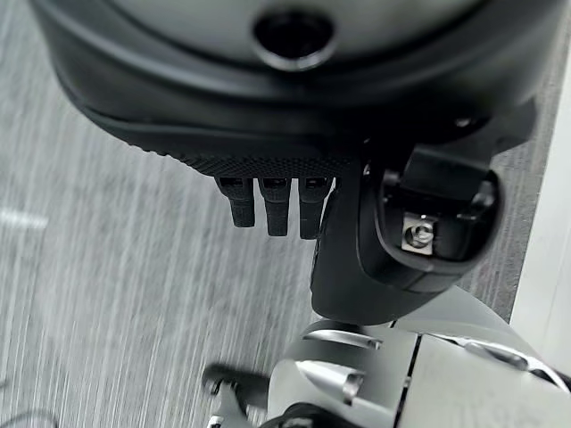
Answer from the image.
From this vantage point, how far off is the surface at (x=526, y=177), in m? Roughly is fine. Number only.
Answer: 0.61
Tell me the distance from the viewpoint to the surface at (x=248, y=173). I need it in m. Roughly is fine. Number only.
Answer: 0.08
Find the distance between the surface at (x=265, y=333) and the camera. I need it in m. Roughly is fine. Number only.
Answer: 0.63
